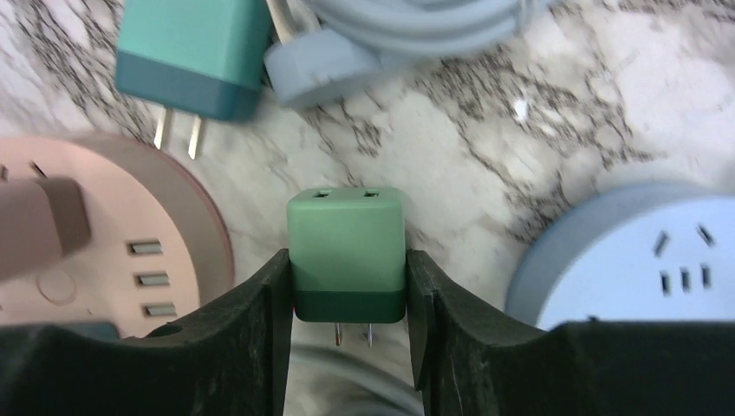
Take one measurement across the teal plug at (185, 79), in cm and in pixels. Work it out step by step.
True size ~ 4.5 cm
Endpoints: (116, 79), (260, 79)
Size in the image = 260 - 116 = 144 px
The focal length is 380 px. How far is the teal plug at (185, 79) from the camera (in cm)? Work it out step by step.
Distance = focal length * true size / size in the image = 380 * 4.5 / 144 = 11.9 cm
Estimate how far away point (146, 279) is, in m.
0.13
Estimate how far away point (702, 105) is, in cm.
13.7
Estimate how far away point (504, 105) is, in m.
0.14
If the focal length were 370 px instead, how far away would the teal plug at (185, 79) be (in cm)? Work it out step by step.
Distance = focal length * true size / size in the image = 370 * 4.5 / 144 = 11.6 cm
